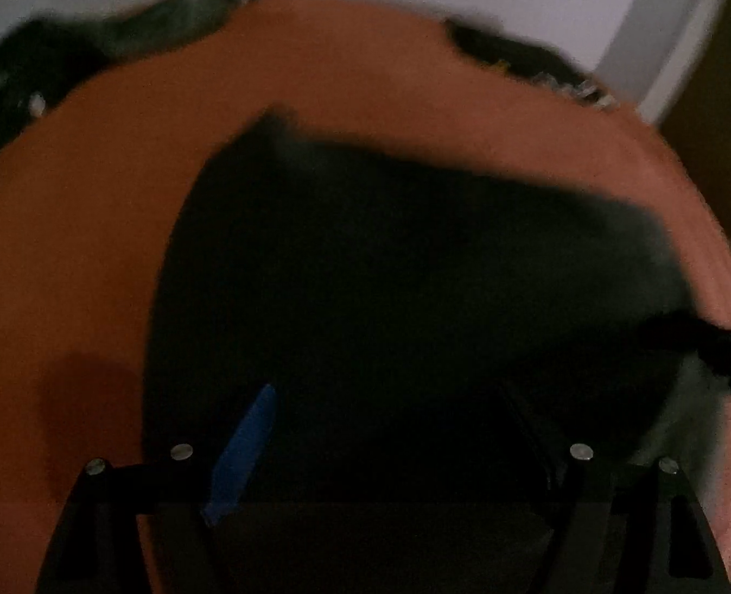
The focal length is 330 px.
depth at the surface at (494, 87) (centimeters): 37.0
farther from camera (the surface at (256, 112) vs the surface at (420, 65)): surface at (420, 65)
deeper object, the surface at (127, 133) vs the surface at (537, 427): surface at (127, 133)
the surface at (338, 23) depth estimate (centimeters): 42.7
